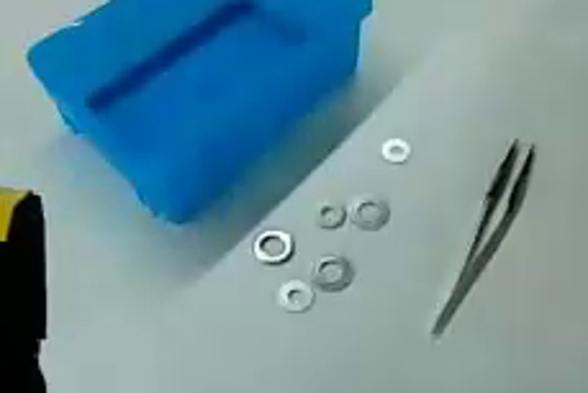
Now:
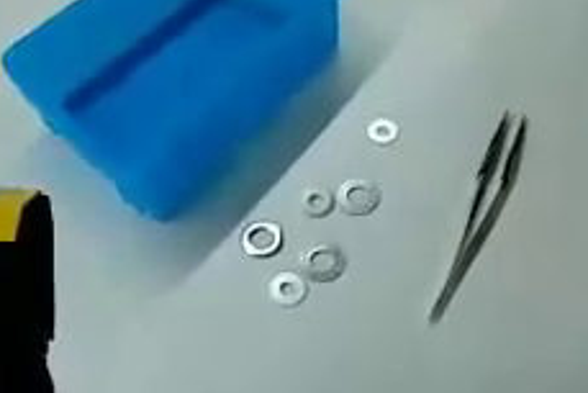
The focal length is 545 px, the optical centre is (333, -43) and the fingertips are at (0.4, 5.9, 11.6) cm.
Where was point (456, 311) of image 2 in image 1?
[458, 326]
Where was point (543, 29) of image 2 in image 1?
[556, 61]
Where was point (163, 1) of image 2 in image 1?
[188, 10]
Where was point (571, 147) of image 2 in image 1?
[578, 174]
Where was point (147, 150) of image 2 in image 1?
[166, 153]
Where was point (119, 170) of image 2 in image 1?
[138, 171]
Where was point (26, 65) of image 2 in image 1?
[50, 62]
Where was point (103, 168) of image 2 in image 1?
[123, 168]
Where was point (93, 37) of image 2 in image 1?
[118, 40]
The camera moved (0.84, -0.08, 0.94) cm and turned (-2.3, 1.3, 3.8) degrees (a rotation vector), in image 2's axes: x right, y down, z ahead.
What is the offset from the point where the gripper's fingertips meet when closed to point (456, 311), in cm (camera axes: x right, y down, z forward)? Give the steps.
Same point in image 1: (458, 326)
Lens distortion: too large to triangulate
Estimated depth ≈ 19.1 cm
Right of the camera ≈ 5.2 cm
Down from the camera ≈ 15.0 cm
Offset = (right, down, depth) - fingertips = (5.2, 15.0, 19.1) - (0.4, 5.9, 11.6) = (4.8, 9.1, 7.5) cm
Would the fingertips close on that exact spot? no
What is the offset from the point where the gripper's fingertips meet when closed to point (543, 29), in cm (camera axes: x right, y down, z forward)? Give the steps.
Same point in image 1: (556, 61)
Lens distortion: too large to triangulate
Estimated depth ≈ 33.3 cm
Right of the camera ≈ 13.6 cm
Down from the camera ≈ 4.7 cm
Offset = (right, down, depth) - fingertips = (13.6, 4.7, 33.3) - (0.4, 5.9, 11.6) = (13.2, -1.2, 21.7) cm
Would the fingertips close on that exact spot? no
